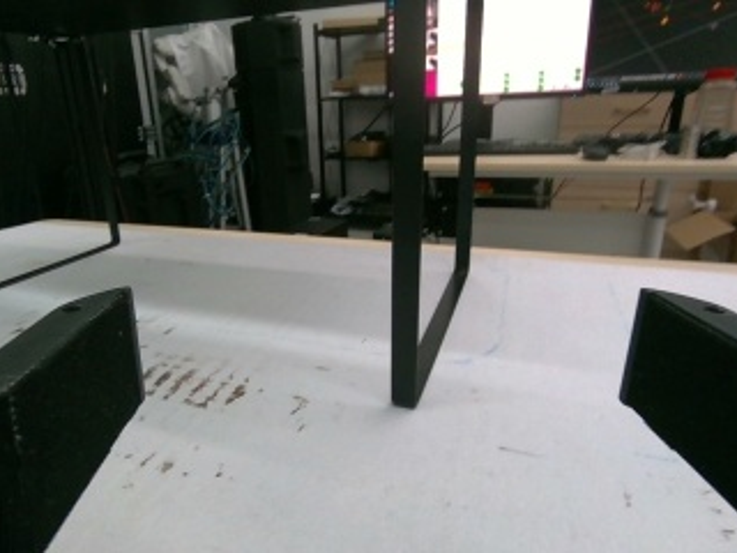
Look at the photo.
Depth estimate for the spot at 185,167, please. About 2.09 metres from the camera.
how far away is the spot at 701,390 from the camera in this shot Roughly 0.08 metres from the viewpoint.
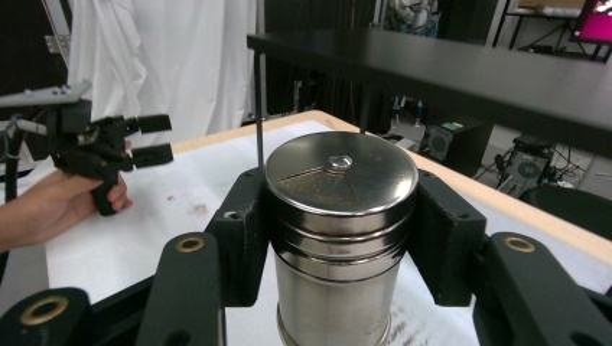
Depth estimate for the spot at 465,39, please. About 2.12 metres from the camera.
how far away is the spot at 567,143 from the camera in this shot Roughly 0.15 metres from the viewpoint.
